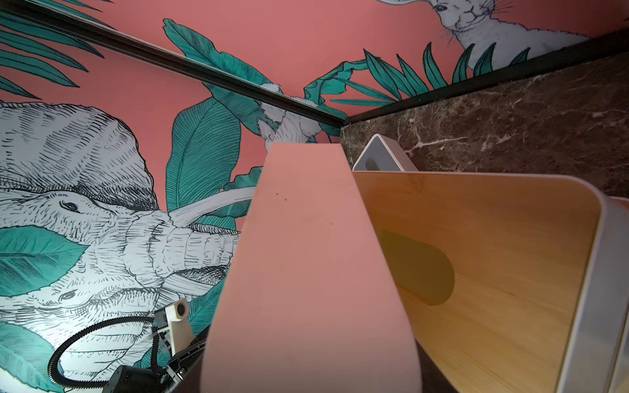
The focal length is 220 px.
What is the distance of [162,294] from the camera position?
0.674 m

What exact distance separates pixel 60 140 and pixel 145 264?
35.5cm

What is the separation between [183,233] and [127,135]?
0.292 m

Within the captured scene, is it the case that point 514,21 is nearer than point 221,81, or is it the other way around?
point 514,21

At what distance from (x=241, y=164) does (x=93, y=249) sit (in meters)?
0.450

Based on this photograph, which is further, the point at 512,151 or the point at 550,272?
the point at 512,151

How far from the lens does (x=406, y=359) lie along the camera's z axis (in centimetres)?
6.5

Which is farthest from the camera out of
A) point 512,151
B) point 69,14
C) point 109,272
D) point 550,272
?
point 109,272

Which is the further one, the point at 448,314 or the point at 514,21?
the point at 514,21

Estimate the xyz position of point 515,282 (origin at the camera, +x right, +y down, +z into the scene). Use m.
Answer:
(0.099, 0.039, 0.110)

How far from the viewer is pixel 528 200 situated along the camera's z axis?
109mm

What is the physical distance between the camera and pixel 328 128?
2.813ft

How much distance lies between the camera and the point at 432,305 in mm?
144

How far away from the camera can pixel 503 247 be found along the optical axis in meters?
0.116

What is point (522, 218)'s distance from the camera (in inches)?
4.34

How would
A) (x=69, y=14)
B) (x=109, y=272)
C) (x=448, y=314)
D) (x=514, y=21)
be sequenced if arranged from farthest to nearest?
1. (x=109, y=272)
2. (x=69, y=14)
3. (x=514, y=21)
4. (x=448, y=314)

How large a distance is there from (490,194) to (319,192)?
0.094 metres

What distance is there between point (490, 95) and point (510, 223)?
387mm

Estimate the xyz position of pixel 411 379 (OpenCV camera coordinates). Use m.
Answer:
(0.027, 0.048, 0.062)

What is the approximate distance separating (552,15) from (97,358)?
1184 mm

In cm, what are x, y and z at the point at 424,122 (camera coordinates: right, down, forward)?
(24.7, -15.5, 50.7)

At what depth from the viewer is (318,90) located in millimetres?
646

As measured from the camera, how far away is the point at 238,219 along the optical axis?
748mm
